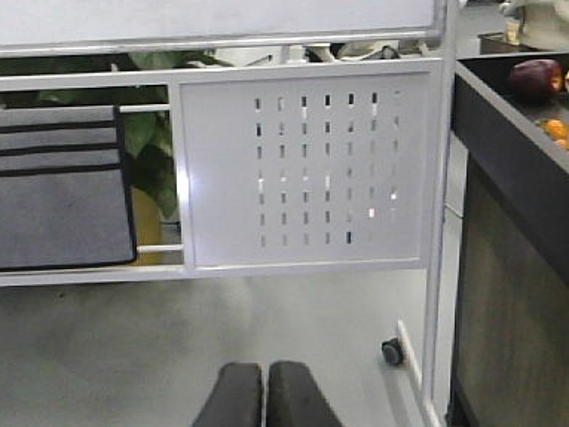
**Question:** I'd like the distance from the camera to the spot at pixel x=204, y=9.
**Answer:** approximately 113.2 cm

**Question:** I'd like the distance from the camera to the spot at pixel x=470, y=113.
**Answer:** approximately 116.9 cm

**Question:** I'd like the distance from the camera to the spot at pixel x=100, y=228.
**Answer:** approximately 128.2 cm

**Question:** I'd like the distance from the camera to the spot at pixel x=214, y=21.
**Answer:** approximately 114.0 cm

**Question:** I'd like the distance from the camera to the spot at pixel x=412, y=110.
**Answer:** approximately 122.6 cm

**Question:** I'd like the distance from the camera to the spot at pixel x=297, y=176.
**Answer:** approximately 127.0 cm

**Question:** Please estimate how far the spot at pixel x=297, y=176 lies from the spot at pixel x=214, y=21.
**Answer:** approximately 29.6 cm

